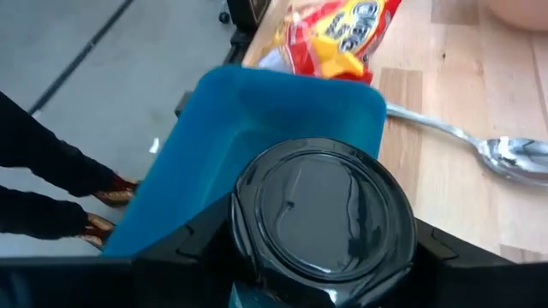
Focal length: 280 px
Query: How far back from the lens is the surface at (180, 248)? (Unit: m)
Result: 0.062 metres
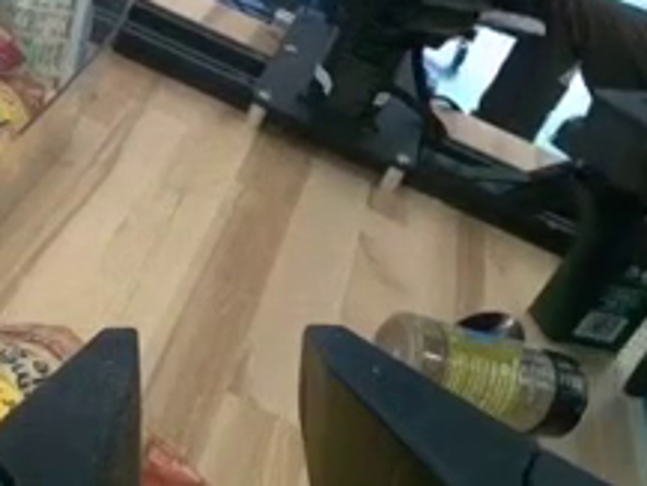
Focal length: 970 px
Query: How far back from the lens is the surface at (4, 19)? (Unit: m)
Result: 0.515 metres
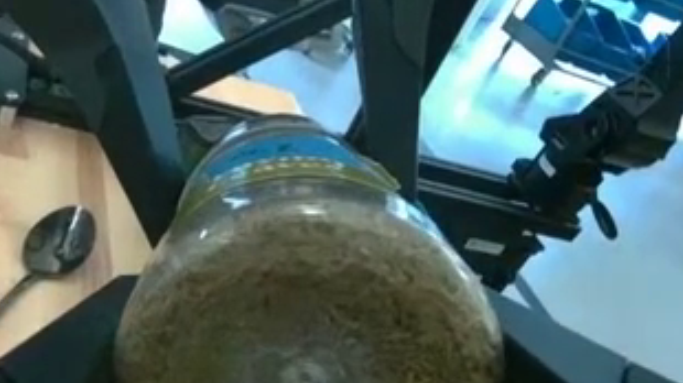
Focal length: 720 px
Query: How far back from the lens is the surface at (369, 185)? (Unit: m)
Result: 0.093 metres
